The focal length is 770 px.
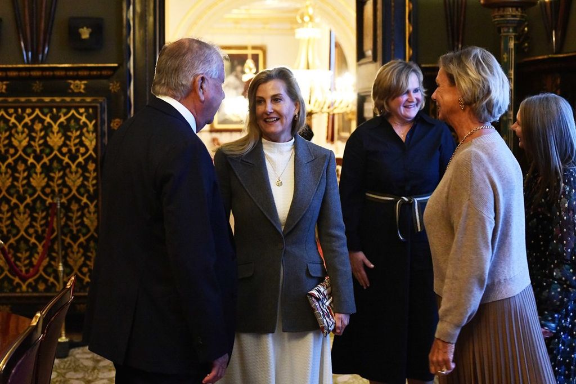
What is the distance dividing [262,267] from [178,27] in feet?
30.5

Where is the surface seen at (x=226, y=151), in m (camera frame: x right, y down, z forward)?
(-0.24, -0.16, 3.06)

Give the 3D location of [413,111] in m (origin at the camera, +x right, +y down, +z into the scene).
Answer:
(0.59, -0.38, 3.63)

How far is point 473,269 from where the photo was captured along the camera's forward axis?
2.28 m

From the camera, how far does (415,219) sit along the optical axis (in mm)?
3520

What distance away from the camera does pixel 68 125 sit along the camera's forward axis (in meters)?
5.63

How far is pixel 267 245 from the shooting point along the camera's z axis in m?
2.93

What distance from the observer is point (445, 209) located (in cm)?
239

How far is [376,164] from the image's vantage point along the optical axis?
3.60 m

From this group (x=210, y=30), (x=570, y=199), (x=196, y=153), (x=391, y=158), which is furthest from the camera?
(x=210, y=30)

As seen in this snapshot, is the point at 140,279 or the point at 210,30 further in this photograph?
the point at 210,30

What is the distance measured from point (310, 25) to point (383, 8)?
3.42 metres

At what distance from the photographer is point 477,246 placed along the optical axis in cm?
228

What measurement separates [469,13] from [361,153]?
2657 millimetres

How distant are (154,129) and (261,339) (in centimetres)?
100

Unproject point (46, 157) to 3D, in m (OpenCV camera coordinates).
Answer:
(-1.76, -0.25, 5.64)

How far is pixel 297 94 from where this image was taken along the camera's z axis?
3.10 m

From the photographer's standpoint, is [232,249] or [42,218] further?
[42,218]

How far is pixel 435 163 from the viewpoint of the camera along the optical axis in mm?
3621

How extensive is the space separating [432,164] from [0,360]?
227 centimetres

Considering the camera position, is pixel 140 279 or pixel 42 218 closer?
pixel 140 279

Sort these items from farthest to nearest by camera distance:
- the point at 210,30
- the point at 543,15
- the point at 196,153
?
the point at 210,30 → the point at 543,15 → the point at 196,153

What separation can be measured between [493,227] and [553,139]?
64cm
